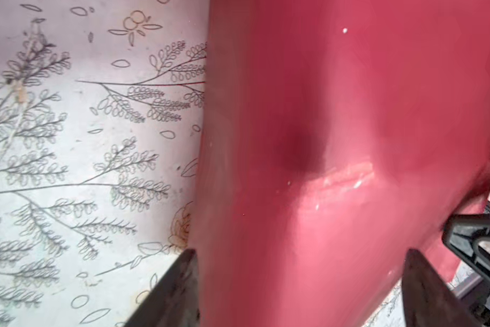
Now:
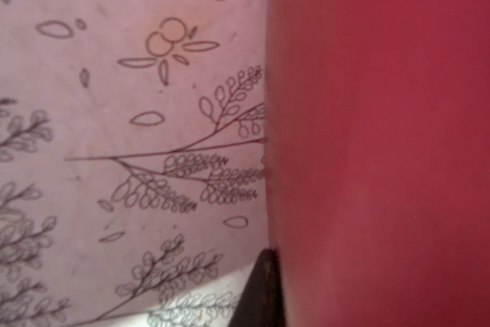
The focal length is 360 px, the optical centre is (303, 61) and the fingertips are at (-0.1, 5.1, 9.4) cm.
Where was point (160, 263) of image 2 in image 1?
[121, 153]
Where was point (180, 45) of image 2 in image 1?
[141, 25]
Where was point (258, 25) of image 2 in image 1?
[183, 18]
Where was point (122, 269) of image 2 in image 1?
[99, 153]
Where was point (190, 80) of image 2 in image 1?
[145, 44]
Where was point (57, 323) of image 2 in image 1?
[59, 181]
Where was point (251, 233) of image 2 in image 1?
[177, 143]
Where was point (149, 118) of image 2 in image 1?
[121, 63]
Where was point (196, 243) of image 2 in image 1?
[143, 144]
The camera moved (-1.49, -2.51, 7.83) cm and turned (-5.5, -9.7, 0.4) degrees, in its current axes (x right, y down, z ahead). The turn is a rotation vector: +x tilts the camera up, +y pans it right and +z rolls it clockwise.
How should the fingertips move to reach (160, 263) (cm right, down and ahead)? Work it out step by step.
In image 1: (121, 153)
Lens distortion: small
With the camera's turn undone = (121, 153) rotated by (5.5, 9.7, -0.4) degrees = (195, 113)
Disparity in y = 113 - 263 = -150 px
Pixels from centre = 113 - 61 = 52 px
Depth = (focal length · move down - pixels from centre · move ahead) / disparity = (360 · (-2.51) - 52 · 7.83) / (-150) = (-903.6 - 407.16) / (-150) = -1310.76 / (-150) = 8.7 cm
Right of the camera ≈ -3.5 cm
Down from the camera ≈ 4.6 cm
From the fingertips = (right, down, depth) - fingertips = (-3.5, 4.6, 8.7) - (-0.1, 5.1, 9.4) = (-3.4, -0.5, -0.7) cm
If I closed now, would that point be between the fingertips? maybe
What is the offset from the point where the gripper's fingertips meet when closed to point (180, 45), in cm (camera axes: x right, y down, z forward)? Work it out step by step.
In image 1: (141, 25)
Lens distortion: small
With the camera's turn undone = (141, 25) rotated by (5.5, 9.7, -0.4) degrees = (208, -6)
Disparity in y = -6 - 45 = -51 px
Pixels from centre = -6 - 61 = -67 px
Depth = (focal length · move down - pixels from centre · move ahead) / disparity = (360 · (-2.51) - (-67) · 7.83) / (-51) = (-903.6 - (-524.61)) / (-51) = -378.99 / (-51) = 7.4 cm
Right of the camera = (x - centre x) · depth / focal length = (180 - 303) · 7.4 / 360 = -2.5 cm
Down from the camera = (y - centre y) · depth / focal length = (45 - 61) · 7.4 / 360 = -0.3 cm
From the fingertips = (right, down, depth) - fingertips = (-2.5, -0.3, 7.4) - (-0.1, 5.1, 9.4) = (-2.4, -5.4, -2.0) cm
If I closed now, would that point be between the fingertips? no
